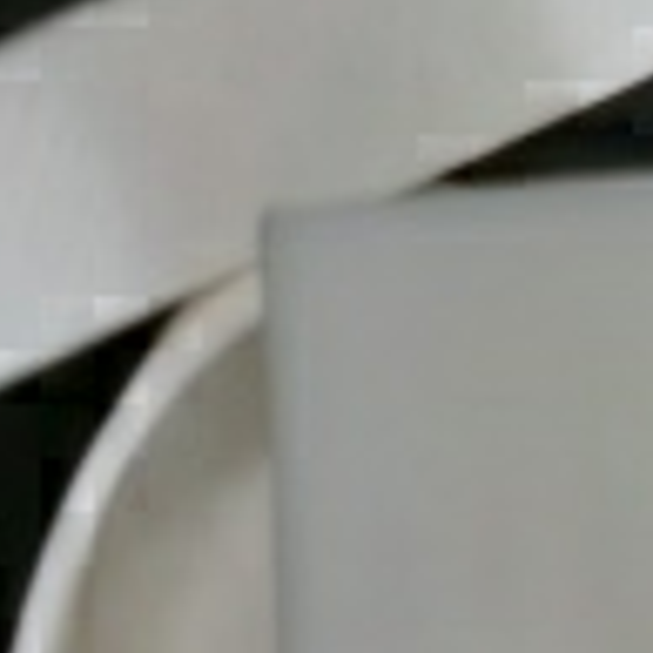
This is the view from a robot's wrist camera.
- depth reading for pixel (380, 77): 4.9in
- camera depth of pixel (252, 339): 5.7in
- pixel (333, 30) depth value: 4.8in
